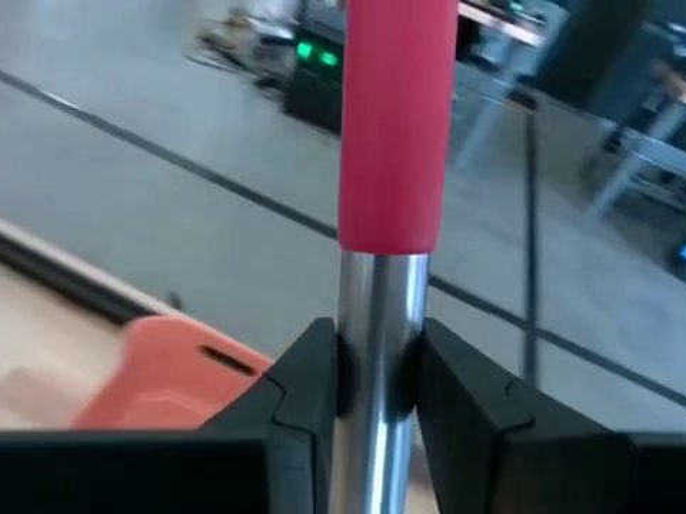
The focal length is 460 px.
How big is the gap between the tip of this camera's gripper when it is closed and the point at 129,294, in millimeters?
389

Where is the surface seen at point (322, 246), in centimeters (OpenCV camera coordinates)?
(-9.1, -4.7, 203.5)

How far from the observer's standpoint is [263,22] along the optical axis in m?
3.374

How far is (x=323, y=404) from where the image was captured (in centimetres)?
7.0

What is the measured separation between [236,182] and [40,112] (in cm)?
96.9

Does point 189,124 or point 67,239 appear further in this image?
point 189,124

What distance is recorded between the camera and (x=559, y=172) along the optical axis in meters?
3.446

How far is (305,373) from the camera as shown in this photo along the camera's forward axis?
7.5 cm

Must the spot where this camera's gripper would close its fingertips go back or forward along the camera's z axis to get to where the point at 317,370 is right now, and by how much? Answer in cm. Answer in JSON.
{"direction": "back", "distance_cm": 3.4}

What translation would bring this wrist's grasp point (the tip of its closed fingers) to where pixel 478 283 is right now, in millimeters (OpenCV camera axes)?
(600, 100, 2001)

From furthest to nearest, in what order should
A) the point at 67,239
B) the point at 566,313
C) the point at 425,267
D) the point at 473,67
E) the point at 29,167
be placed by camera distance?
the point at 473,67 → the point at 566,313 → the point at 29,167 → the point at 67,239 → the point at 425,267

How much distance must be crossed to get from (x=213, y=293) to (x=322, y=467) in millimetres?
1636

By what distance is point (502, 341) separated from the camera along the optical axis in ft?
6.103

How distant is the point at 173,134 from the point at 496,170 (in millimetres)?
2042

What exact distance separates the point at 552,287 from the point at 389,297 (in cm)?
239.9

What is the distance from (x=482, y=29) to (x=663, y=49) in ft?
5.687

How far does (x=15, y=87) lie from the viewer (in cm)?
222.2

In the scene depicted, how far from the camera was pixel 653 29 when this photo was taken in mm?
3523

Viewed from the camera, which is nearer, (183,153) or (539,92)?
(183,153)

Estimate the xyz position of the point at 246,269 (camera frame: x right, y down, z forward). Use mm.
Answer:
(-373, 47, 1790)

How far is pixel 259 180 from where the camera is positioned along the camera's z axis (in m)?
2.257

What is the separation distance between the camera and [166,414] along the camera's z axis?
36.9cm

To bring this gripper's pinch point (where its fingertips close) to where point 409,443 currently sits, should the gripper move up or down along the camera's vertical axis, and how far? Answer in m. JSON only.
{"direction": "down", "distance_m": 0.019}

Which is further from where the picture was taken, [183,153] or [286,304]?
[183,153]

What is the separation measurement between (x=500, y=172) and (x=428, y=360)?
10.722 ft

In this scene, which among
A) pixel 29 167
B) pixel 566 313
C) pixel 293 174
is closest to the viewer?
pixel 29 167

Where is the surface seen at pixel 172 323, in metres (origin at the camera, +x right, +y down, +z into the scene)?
(-0.127, 0.050, 0.343)
